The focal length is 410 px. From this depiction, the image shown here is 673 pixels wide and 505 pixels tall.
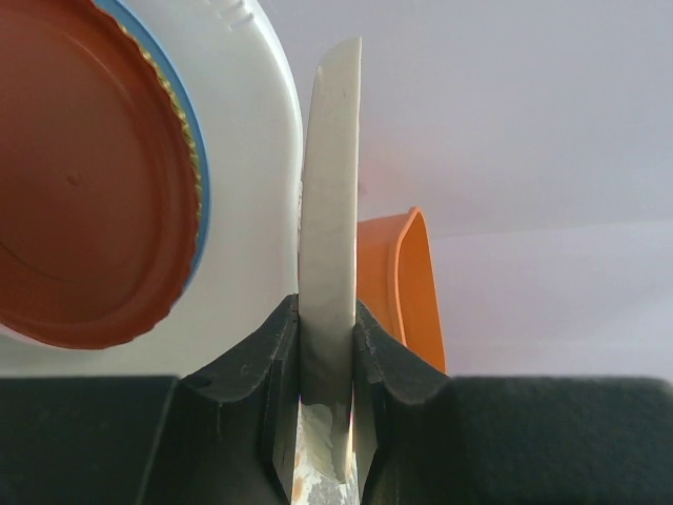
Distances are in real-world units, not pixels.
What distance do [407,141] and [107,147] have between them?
433 millimetres

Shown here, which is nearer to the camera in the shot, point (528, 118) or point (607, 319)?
point (528, 118)

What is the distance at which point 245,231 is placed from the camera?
0.321 m

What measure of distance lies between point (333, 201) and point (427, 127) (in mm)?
478

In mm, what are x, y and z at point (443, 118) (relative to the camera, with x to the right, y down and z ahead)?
(146, -176, 524)

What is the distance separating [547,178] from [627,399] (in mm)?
734

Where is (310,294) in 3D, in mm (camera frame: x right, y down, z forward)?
(-5, 10, 113)

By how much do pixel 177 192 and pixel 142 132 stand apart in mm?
42

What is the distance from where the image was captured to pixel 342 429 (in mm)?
114

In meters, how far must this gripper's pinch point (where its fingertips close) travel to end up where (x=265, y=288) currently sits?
0.164

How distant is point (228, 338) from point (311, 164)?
0.692ft

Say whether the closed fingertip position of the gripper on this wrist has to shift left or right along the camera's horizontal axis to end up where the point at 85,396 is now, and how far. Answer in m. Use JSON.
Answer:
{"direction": "left", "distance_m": 0.018}

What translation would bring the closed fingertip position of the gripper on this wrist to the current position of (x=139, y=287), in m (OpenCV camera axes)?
(-0.110, 0.000, 0.092)

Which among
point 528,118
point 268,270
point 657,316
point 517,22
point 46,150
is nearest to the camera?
point 46,150

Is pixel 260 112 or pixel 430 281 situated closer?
pixel 260 112

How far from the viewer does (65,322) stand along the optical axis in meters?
0.197

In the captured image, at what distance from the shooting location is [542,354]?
823 mm

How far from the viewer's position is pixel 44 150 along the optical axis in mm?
198

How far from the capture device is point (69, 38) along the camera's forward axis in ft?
0.682

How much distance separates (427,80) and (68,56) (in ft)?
1.177

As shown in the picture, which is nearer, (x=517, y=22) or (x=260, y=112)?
(x=260, y=112)

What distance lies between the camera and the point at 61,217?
20.5 centimetres

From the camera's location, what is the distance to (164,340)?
30.3 centimetres

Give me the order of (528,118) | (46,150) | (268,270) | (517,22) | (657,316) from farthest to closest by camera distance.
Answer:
(657,316) > (528,118) > (517,22) > (268,270) > (46,150)

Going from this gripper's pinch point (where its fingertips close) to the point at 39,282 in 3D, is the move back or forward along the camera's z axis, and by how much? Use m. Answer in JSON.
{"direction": "forward", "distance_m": 0.043}

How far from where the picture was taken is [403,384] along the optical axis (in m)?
0.074

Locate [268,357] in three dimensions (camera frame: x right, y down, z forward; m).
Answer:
(-0.013, 0.022, 0.090)
